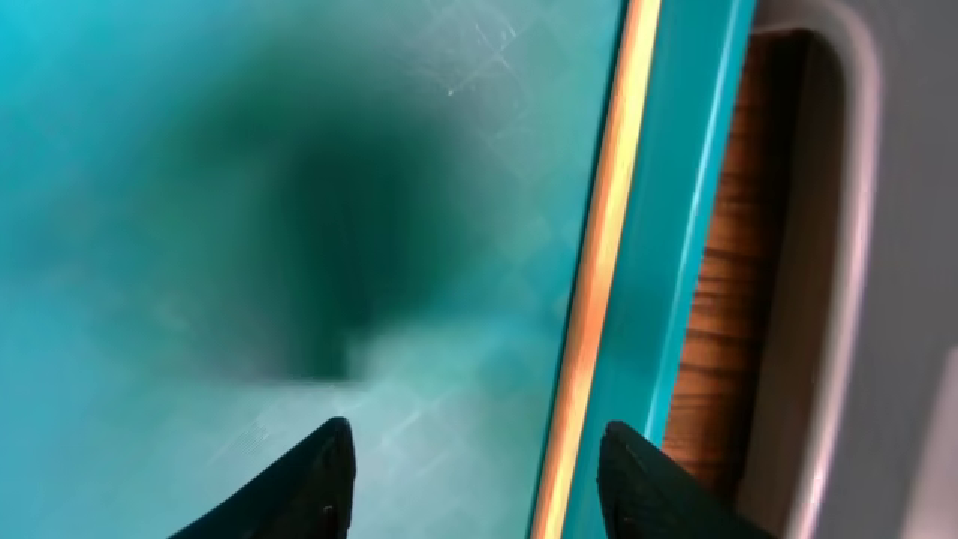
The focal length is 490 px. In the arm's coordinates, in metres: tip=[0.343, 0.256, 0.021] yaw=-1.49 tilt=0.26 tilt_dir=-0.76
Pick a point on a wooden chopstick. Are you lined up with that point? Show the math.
Wooden chopstick: at (600, 270)
Where the gripper would land: (455, 386)
Error right in the picture: about 0.033 m
Error up in the picture: about 0.029 m
Picture right, in the arm's axes = (cos(yaw), sin(yaw)) = (cos(-1.49), sin(-1.49)) = (0.081, -0.997)
Picture up, in the arm's axes = (-sin(yaw), cos(yaw)) = (0.997, 0.081)
Move = error right * picture right + error up * picture up = 0.033 * (0.081, -0.997) + 0.029 * (0.997, 0.081) = (0.032, -0.031) m
New position = tip + move = (0.343, 0.256) + (0.032, -0.031) = (0.375, 0.225) m
Length of the move = sqrt(0.032^2 + (-0.031)^2) = 0.045 m
Lined up (within 0.02 m)? 0.045 >= 0.02, so no
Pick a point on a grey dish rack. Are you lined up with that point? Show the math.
Grey dish rack: at (898, 300)
Where the gripper would land: (455, 386)
Error right in the picture: about 0.069 m
Error up in the picture: about 0.033 m
Picture right, in the arm's axes = (cos(yaw), sin(yaw)) = (cos(-1.49), sin(-1.49)) = (0.081, -0.997)
Picture up, in the arm's axes = (-sin(yaw), cos(yaw)) = (0.997, 0.081)
Move = error right * picture right + error up * picture up = 0.069 * (0.081, -0.997) + 0.033 * (0.997, 0.081) = (0.038, -0.066) m
New position = tip + move = (0.343, 0.256) + (0.038, -0.066) = (0.381, 0.190) m
Length of the move = sqrt(0.038^2 + (-0.066)^2) = 0.076 m
Lined up (within 0.02 m)? 0.076 >= 0.02, so no
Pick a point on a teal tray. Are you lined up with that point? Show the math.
Teal tray: at (225, 150)
Where the gripper would land: (455, 386)
Error right in the picture: about -0.047 m
Error up in the picture: about 0.056 m
Picture right, in the arm's axes = (cos(yaw), sin(yaw)) = (cos(-1.49), sin(-1.49)) = (0.081, -0.997)
Picture up, in the arm's axes = (-sin(yaw), cos(yaw)) = (0.997, 0.081)
Move = error right * picture right + error up * picture up = -0.047 * (0.081, -0.997) + 0.056 * (0.997, 0.081) = (0.052, 0.051) m
New position = tip + move = (0.343, 0.256) + (0.052, 0.051) = (0.395, 0.307) m
Length of the move = sqrt(0.052^2 + 0.051^2) = 0.073 m
Lined up (within 0.02 m)? 0.073 >= 0.02, so no
